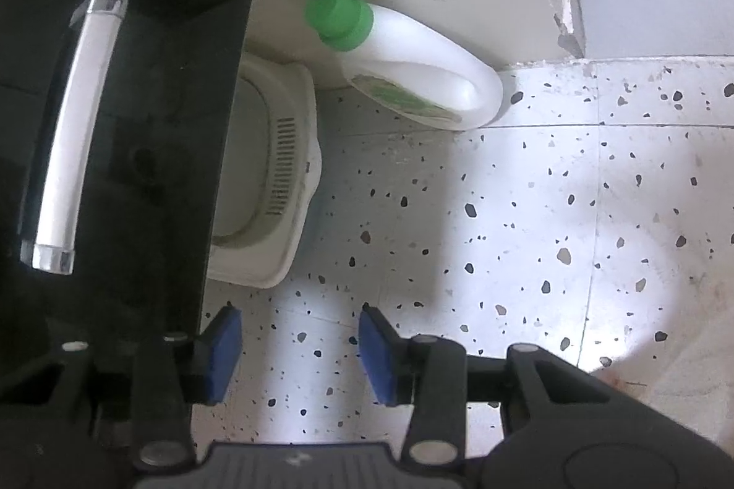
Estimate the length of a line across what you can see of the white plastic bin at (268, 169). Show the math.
Physical size: about 32.3 cm
Edges: (251, 287), (288, 63)
Size in the image = sqrt((288 - 251)^2 + (287 - 63)^2) = 227 px
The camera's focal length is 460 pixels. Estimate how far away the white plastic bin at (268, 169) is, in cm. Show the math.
Distance from the camera = focal length * physical size / size in the image = 460 * 32.3 / 227 = 65.5 cm
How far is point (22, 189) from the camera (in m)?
0.210
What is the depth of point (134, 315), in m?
0.261
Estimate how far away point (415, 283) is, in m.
0.612
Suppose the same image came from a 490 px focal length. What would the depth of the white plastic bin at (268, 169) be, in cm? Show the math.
Distance from the camera = focal length * physical size / size in the image = 490 * 32.3 / 227 = 69.7 cm
